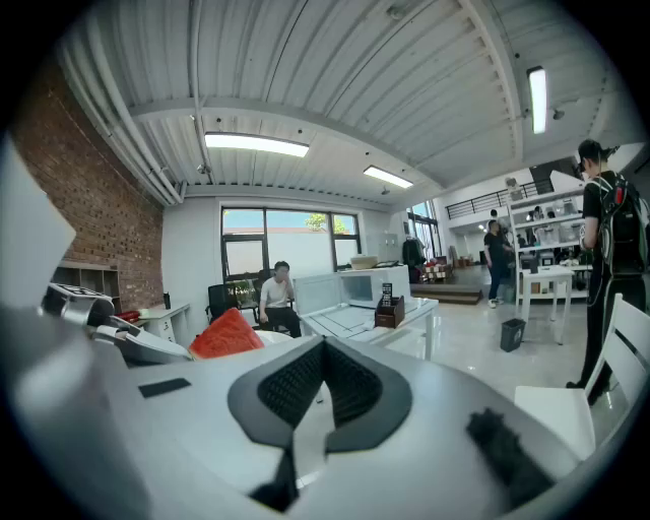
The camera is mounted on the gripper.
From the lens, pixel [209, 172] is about 1.60m away.
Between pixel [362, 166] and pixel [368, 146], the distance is 0.79m.
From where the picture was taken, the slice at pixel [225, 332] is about 0.14m away.
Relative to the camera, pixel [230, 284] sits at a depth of 2.43m.
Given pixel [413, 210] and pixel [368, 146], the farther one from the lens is pixel [413, 210].
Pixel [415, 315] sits 0.73m from the camera.
